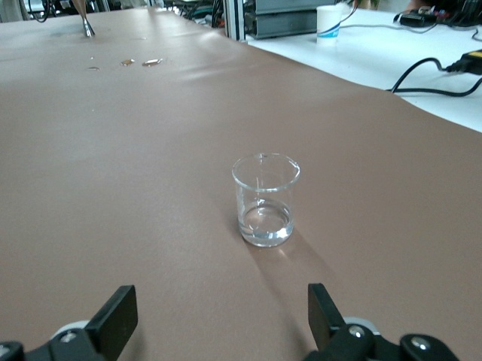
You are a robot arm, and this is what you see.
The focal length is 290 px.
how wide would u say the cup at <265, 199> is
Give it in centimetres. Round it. 4 centimetres
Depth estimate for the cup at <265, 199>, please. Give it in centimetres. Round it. 22 centimetres
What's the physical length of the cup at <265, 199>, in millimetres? 75 millimetres
